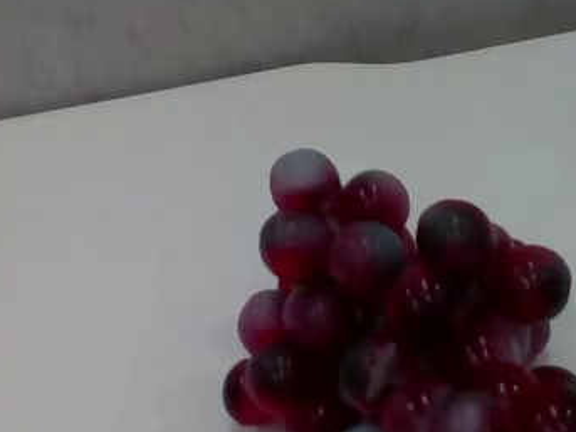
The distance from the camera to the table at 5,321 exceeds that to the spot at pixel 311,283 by 10.4 cm.
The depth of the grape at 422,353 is 21.8 cm.
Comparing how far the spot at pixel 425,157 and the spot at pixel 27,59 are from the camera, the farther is the spot at pixel 27,59.
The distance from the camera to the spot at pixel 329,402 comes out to 24.2 cm.
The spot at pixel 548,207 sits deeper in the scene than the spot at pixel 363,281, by 11.9 cm.
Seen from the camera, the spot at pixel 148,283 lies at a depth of 34.5 cm.
